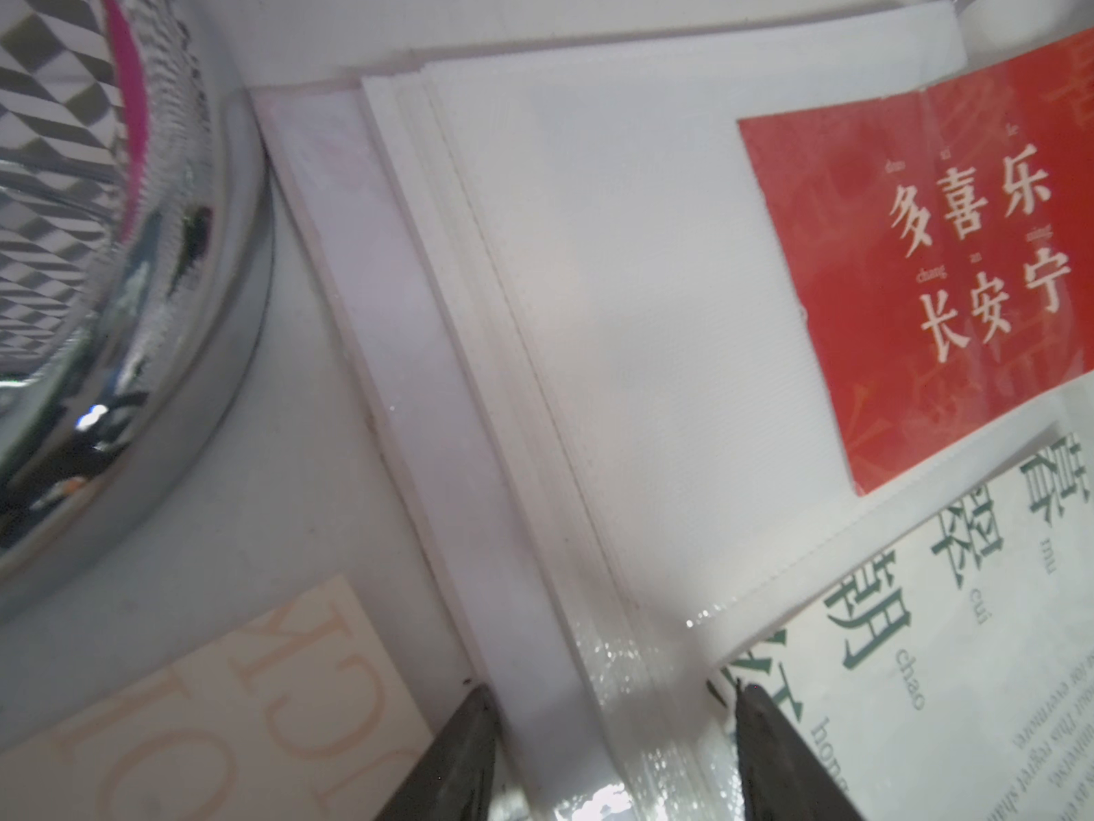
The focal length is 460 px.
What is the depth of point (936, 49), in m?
0.153
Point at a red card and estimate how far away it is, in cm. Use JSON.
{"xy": [968, 210], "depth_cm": 15.1}
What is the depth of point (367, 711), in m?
0.095
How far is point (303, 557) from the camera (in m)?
0.094
